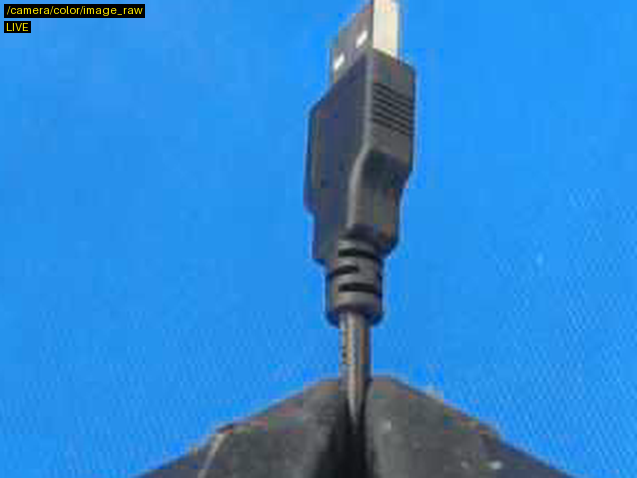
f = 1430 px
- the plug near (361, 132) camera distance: 152 millimeters
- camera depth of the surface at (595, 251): 290 millimeters
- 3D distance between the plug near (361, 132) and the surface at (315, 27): 172 millimeters
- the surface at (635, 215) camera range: 294 millimeters
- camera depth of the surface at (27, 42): 320 millimeters
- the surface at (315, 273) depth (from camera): 289 millimeters
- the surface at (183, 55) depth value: 317 millimeters
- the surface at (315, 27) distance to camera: 320 millimeters
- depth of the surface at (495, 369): 276 millimeters
